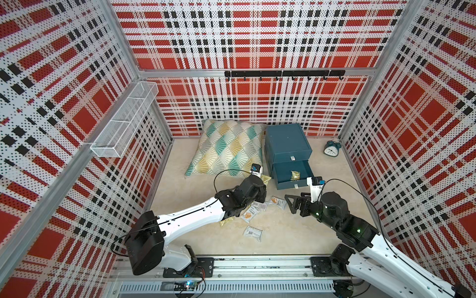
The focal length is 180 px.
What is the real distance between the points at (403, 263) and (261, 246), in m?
0.50
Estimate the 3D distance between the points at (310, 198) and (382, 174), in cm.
52.4
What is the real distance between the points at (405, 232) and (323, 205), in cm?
52.7
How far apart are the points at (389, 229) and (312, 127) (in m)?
0.70
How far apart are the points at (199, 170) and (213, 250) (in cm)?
38.1
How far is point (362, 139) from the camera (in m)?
1.07
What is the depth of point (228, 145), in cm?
96.8
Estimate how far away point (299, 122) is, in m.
1.22
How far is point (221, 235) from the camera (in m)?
0.84
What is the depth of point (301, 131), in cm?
95.4
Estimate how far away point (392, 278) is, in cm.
54.0
